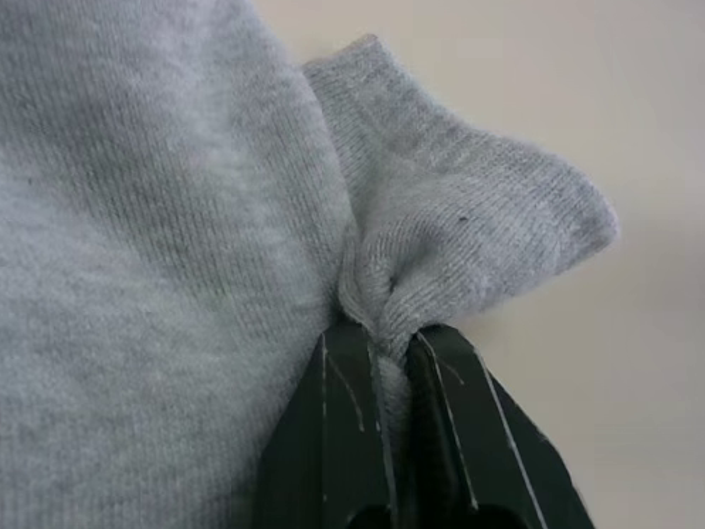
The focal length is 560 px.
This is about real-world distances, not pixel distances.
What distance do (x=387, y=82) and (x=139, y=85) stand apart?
4.8 centimetres

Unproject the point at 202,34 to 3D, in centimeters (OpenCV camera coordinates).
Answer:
(-2.5, -3.8, 9.3)

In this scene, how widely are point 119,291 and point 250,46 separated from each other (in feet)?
0.163

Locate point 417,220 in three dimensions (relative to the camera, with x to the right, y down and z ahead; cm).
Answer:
(1.0, -0.7, 9.1)

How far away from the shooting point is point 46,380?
0.206 ft

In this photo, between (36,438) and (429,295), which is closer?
(36,438)

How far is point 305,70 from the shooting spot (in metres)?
0.107

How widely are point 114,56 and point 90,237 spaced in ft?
0.086

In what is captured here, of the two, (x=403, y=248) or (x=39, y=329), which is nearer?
(x=39, y=329)

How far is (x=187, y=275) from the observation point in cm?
8.2

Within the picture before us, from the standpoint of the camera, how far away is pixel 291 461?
0.201 feet

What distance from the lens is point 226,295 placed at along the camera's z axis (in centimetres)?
8.4

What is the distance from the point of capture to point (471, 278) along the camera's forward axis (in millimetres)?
86

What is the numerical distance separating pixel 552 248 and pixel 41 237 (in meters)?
0.076

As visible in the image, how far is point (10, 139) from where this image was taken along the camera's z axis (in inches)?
2.93

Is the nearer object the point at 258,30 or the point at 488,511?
the point at 488,511

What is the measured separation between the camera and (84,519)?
60mm

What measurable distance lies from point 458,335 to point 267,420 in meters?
0.030

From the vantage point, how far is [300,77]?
0.330 feet

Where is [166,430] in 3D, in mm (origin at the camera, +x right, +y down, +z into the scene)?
(-24, 21, 70)
